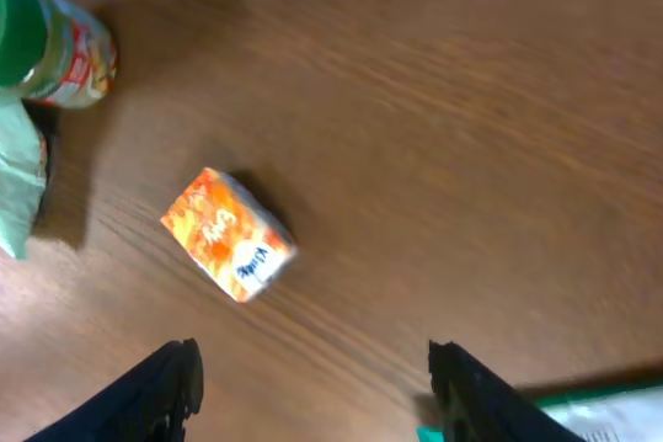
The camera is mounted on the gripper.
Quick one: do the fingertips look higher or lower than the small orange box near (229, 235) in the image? lower
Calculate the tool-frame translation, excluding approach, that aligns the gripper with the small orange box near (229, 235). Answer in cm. 4.8 to the left and 3.9 down
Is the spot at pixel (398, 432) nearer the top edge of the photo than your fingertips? no
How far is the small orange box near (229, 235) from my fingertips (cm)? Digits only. 15.7
